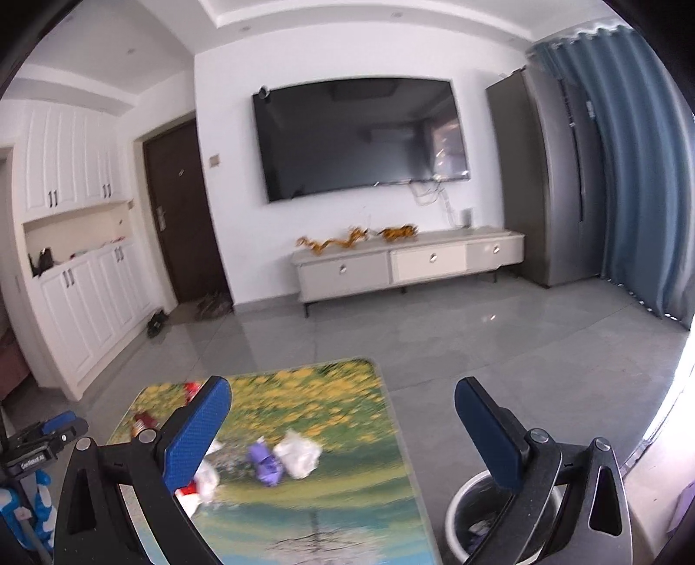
Which one is farther, camera-wise: the white TV cabinet at (408, 265) or the purple wrapper at (263, 463)?
A. the white TV cabinet
B. the purple wrapper
A.
I'm trying to figure out if pixel (232, 274) or the white crumpled wrapper at (300, 452) is closer to the camera. Which?
A. the white crumpled wrapper at (300, 452)
B. pixel (232, 274)
A.
I'd like the distance from the camera to the grey fridge at (555, 173).
A. 1.27 m
B. 0.45 m
C. 0.75 m
A.
Is pixel (370, 226) set back farther from the camera than the wall TV at (360, 139)?
A. No
B. Yes
B.
Which would the camera see as farther away: pixel (289, 356) or pixel (442, 160)?
A. pixel (289, 356)
B. pixel (442, 160)
B.
How far is pixel (393, 114) from where the picture was taken?
A. 0.36 m
B. 1.58 m
C. 3.30 m
D. 0.75 m
B.
